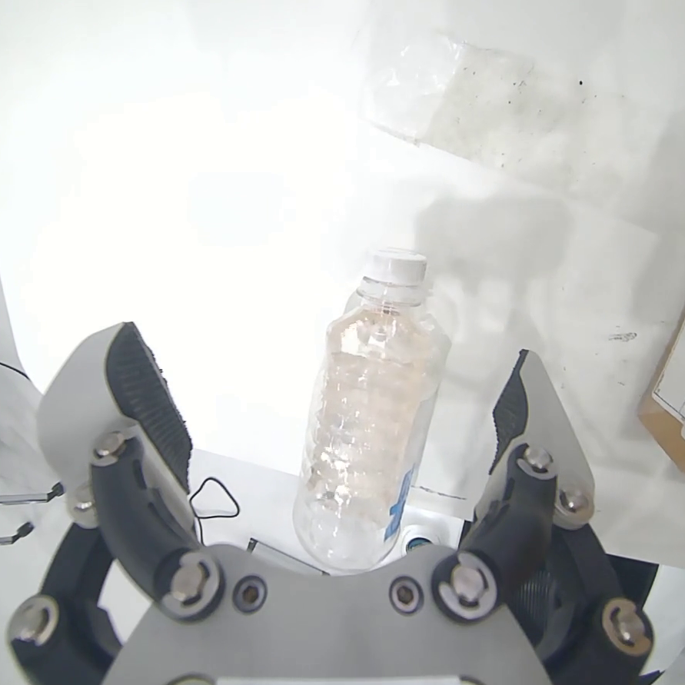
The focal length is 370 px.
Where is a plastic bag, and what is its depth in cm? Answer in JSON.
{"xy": [450, 99], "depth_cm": 17.1}
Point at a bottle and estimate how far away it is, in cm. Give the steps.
Pixel: (376, 419)
Edges: (312, 396), (429, 425)
Apparent size = sqrt((429 - 312)**2 + (425 - 396)**2) = 121 px
Real size ~ 6.4 cm
Depth = focal length * real size / apparent size = 370 * 6.4 / 121 = 19.6 cm
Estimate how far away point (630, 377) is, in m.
0.195
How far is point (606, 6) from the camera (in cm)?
14.3
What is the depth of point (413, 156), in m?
0.184
